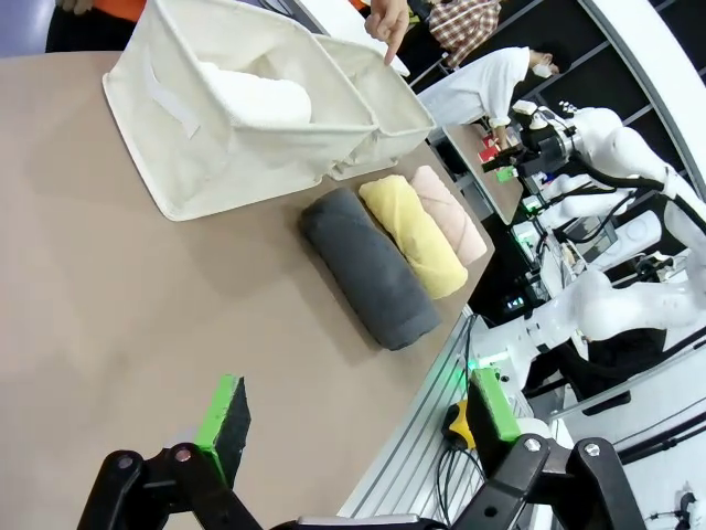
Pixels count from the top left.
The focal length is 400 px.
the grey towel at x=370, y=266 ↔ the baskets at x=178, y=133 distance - 26 cm
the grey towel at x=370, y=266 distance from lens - 47 cm
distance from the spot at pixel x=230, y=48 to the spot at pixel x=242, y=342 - 39 cm
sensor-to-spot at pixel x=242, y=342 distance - 37 cm
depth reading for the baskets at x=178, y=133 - 34 cm
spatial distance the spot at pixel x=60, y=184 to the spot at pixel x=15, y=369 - 17 cm
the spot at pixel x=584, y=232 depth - 242 cm
